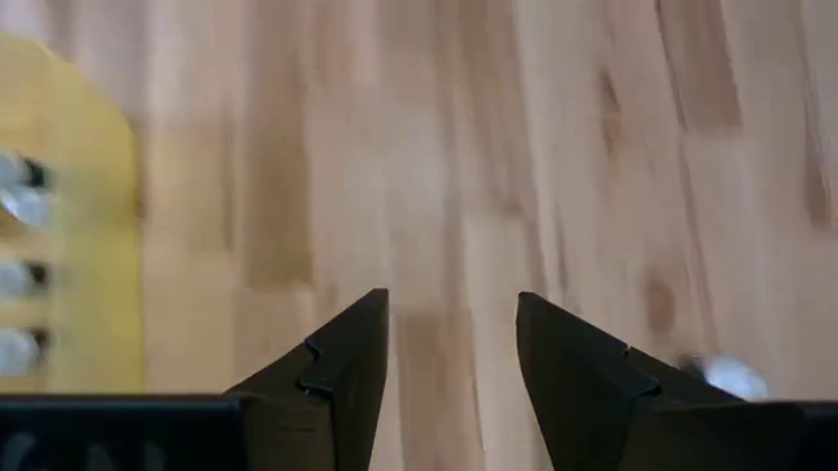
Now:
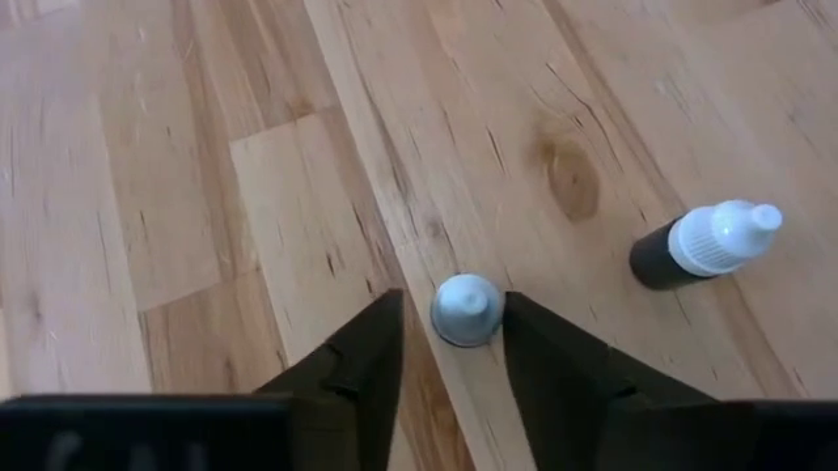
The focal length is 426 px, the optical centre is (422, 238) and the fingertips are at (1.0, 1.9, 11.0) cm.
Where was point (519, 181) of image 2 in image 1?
[631, 300]
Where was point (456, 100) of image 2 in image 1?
[609, 240]
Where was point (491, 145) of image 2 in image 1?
[622, 275]
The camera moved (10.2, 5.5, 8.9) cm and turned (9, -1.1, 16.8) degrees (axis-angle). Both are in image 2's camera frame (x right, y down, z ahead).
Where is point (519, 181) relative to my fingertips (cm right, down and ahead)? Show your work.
Same point in image 1: (631, 300)
Lens distortion: small
Without the rotation = (631, 300) rotated by (-9, 1.1, -16.8) degrees = (666, 303)
Shift in x = 666 − 519 = 147 px
Pixels from centre = 666 − 422 = 244 px
Depth = (focal length × move right − pixels from centre × move ahead) / shift = (426 × 10.2 − 244 × 8.9) / 147 = (4345.2 − 2171.6) / 147 = 2173.6 / 147 = 14.8 cm
Right of the camera = (x − centre x) × depth / focal length = (519 − 422) × 14.8 / 426 = 3.4 cm
Down from the camera = (y − centre y) × depth / focal length = (181 − 238) × 14.8 / 426 = -2.0 cm
Offset = (right, down, depth) − fingertips = (3.4, -2.0, 14.8) − (1.0, 1.9, 11.0) = (2.4, -3.9, 3.8) cm
Between the fingers? no
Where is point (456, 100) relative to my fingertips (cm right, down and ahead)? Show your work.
Same point in image 1: (609, 240)
Lens distortion: small
Without the rotation = (609, 240) rotated by (-9, 1.1, -16.8) degrees = (622, 250)
Shift in x = 622 − 456 = 166 px
Pixels from centre = 622 − 422 = 200 px
Depth = (focal length × move right − pixels from centre × move ahead) / shift = (426 × 10.2 − 200 × 8.9) / 166 = (4345.2 − 1780) / 166 = 2565.2 / 166 = 15.5 cm
Right of the camera = (x − centre x) × depth / focal length = (456 − 422) × 15.5 / 426 = 1.2 cm
Down from the camera = (y − centre y) × depth / focal length = (100 − 238) × 15.5 / 426 = -5.0 cm
Offset = (right, down, depth) − fingertips = (1.2, -5.0, 15.5) − (1.0, 1.9, 11.0) = (0.2, -6.9, 4.5) cm
Between the fingers? no
